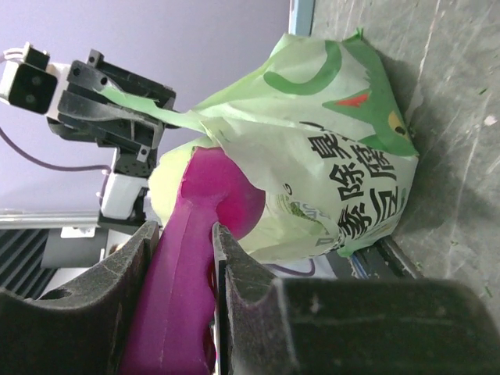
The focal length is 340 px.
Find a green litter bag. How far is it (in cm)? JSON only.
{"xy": [304, 123], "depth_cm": 25.4}
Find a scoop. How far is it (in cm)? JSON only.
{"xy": [169, 348], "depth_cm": 7.9}
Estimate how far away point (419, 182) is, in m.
0.281
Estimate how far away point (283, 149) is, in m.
0.232
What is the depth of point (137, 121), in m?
0.311
